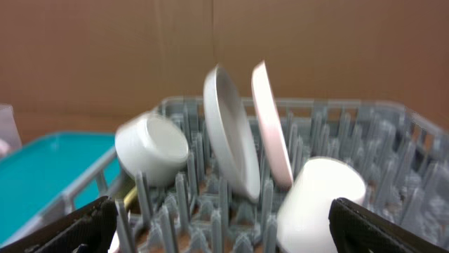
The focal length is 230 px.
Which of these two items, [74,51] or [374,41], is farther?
[74,51]

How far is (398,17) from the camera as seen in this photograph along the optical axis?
0.472 m

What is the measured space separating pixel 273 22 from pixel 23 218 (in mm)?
586

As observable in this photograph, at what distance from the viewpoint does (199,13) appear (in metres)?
0.545

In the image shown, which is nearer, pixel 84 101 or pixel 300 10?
pixel 300 10

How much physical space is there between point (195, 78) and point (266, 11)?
0.239 meters

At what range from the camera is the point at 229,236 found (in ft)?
0.919

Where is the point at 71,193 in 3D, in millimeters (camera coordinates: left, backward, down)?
(159, -238, 72)

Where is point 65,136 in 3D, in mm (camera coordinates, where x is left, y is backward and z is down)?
(392, -564, 28)

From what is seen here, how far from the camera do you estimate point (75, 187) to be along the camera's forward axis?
0.797 ft

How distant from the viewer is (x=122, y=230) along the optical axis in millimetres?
240

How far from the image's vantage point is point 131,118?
0.687 metres

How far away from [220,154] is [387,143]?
15.30 inches

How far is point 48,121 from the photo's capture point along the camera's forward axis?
2.224 ft

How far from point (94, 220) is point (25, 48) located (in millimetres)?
858

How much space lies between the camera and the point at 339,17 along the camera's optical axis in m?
0.493

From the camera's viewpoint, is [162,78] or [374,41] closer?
[374,41]
